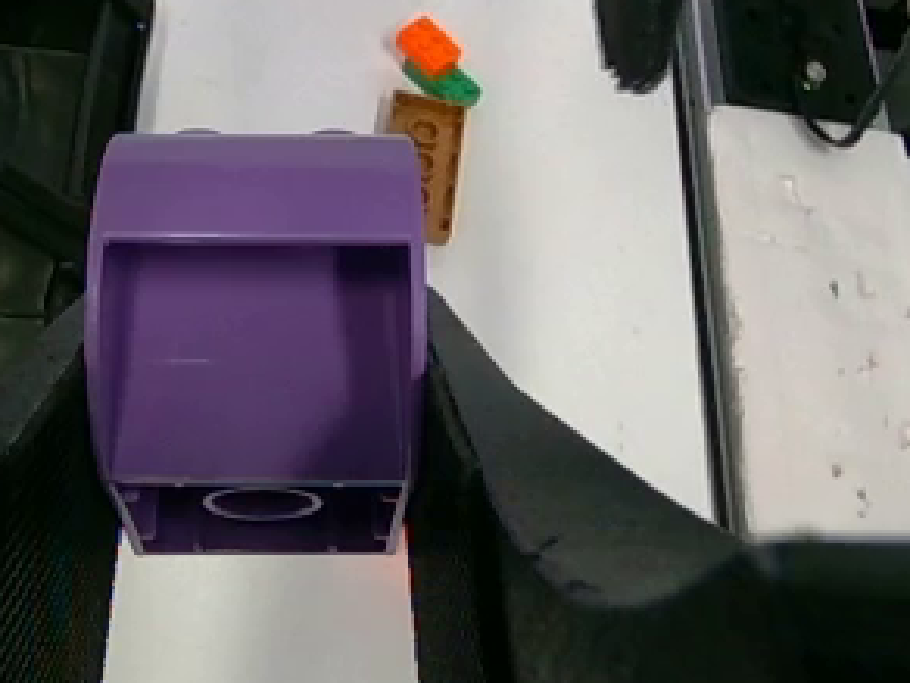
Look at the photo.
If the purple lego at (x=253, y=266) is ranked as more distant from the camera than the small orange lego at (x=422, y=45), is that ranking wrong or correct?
wrong
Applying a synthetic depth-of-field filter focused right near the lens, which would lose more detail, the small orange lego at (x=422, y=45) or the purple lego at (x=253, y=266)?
the small orange lego
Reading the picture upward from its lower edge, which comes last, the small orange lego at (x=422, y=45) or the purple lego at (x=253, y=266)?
the small orange lego
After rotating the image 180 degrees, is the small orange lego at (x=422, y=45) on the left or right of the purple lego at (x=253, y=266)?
left
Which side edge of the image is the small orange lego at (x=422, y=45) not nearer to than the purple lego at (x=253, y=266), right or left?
left
